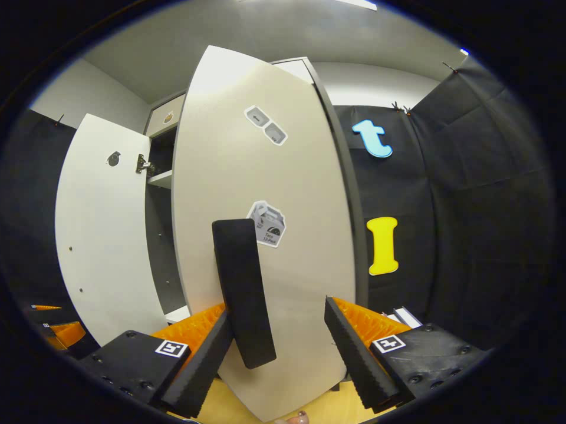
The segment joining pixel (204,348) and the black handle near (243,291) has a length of 5.5 centimeters.
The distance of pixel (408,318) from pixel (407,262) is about 51.8 centimeters.
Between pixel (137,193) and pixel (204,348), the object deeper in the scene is pixel (137,193).
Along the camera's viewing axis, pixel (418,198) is 83.8 centimeters out.
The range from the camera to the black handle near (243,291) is 11.6 centimeters.
